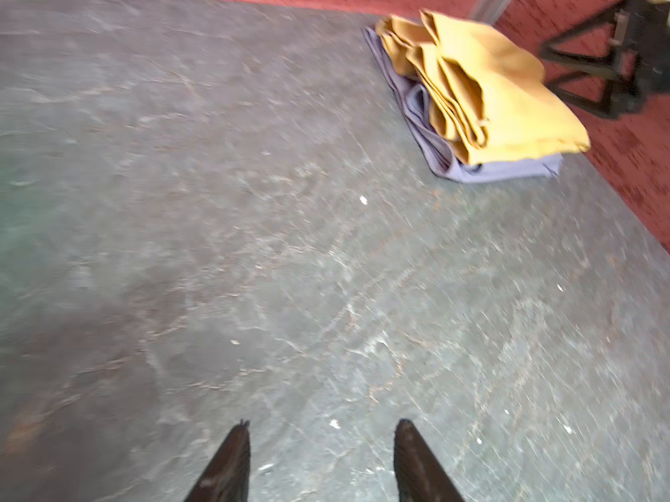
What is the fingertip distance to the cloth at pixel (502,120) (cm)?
Approx. 38.3cm.
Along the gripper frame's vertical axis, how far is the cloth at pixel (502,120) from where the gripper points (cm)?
2.9cm up.
